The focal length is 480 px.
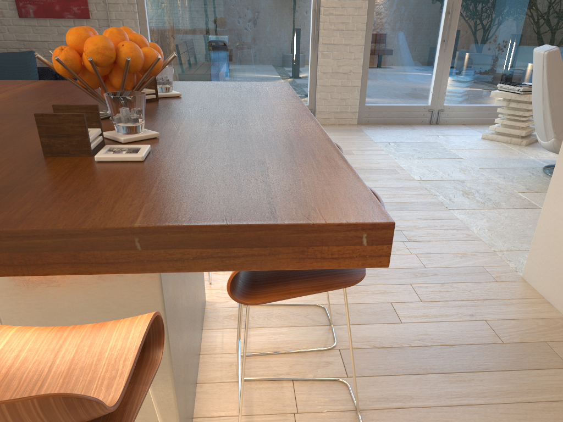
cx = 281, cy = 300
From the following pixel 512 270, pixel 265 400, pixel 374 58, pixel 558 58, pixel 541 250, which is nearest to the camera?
pixel 265 400

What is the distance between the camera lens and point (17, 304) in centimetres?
107

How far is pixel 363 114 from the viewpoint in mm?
6014

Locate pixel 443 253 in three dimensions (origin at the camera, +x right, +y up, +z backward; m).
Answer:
(0.94, 0.27, -2.77)

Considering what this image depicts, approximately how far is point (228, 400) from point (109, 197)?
1068mm

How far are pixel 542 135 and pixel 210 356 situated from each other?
12.0 ft

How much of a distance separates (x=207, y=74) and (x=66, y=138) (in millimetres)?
5322

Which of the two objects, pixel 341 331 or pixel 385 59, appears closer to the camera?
pixel 341 331

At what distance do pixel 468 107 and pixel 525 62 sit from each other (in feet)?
2.71

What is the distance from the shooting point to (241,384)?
1.31m

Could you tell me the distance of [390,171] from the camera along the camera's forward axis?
423 centimetres

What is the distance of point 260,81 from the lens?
19.0ft

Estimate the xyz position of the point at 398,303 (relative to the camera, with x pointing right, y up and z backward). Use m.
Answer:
(0.56, -0.01, -2.28)

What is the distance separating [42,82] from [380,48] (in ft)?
15.7

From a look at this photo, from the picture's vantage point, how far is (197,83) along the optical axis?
2.03 metres

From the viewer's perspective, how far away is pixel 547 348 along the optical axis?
1985 mm

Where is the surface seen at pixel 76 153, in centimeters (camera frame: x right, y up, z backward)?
(-41, 30, -97)

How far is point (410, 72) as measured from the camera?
19.2ft

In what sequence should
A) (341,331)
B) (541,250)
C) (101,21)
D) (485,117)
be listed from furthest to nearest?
(485,117) > (101,21) > (541,250) > (341,331)

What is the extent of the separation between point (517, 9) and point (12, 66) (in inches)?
222

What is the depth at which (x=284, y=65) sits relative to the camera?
5712 mm

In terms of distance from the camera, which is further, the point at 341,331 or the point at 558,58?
the point at 558,58

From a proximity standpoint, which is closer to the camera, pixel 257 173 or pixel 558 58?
pixel 257 173
